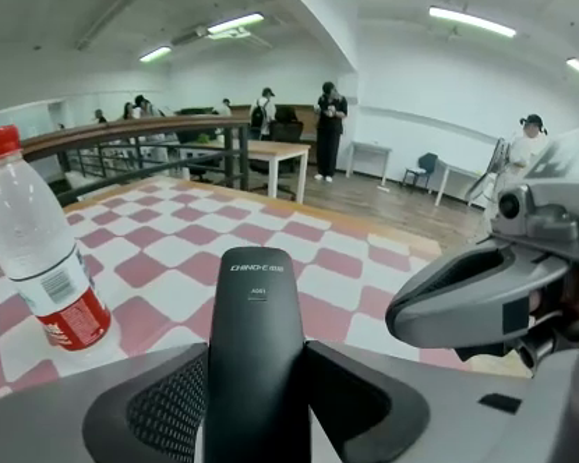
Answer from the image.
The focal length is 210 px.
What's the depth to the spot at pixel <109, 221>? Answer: about 0.40 m
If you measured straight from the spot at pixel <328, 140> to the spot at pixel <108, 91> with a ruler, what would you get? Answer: about 5.21 m
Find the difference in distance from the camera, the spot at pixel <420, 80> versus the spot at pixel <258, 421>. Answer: about 2.99 m
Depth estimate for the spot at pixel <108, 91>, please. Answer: about 3.37 m
